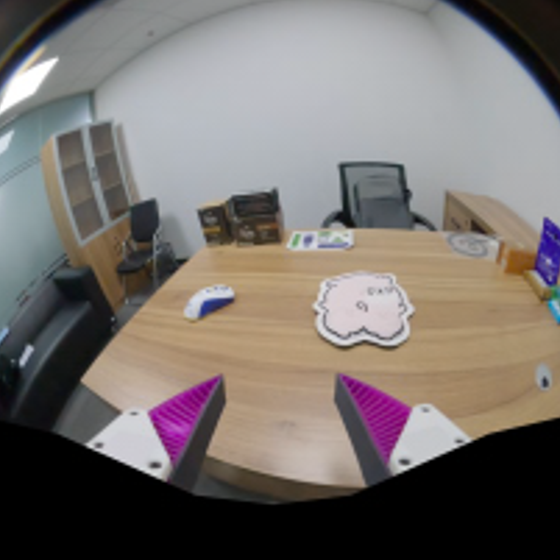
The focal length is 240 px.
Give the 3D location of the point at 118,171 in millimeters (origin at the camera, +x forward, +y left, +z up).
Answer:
(2001, 1733, 1187)

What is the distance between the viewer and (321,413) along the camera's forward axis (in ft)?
0.963

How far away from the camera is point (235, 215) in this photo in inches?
30.58

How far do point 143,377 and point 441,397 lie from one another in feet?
1.659

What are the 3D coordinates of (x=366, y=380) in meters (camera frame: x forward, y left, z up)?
(0.326, -0.129, -0.148)

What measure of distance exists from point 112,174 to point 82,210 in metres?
0.554

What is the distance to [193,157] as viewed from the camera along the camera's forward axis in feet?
6.367

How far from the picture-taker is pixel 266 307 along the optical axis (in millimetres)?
514

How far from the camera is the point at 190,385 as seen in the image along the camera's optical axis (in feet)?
1.180

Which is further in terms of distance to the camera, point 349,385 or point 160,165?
point 160,165

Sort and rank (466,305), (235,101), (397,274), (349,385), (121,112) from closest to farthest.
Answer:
(349,385), (466,305), (397,274), (235,101), (121,112)

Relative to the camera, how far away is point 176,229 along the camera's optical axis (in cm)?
245.2

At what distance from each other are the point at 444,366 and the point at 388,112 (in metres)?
1.788

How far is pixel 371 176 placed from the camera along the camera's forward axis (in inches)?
50.63

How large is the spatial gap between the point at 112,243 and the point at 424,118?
9.882ft

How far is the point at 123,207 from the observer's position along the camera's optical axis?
7.106 feet

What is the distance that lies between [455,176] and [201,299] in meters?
1.989

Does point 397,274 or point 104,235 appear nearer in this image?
point 397,274

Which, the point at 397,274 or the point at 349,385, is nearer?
the point at 349,385

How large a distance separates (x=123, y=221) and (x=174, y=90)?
145.3 cm

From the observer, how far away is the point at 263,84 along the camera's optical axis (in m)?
1.439

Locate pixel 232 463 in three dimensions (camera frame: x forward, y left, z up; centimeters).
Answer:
(24.1, 5.9, -23.6)

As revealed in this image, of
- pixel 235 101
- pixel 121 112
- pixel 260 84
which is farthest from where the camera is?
pixel 121 112
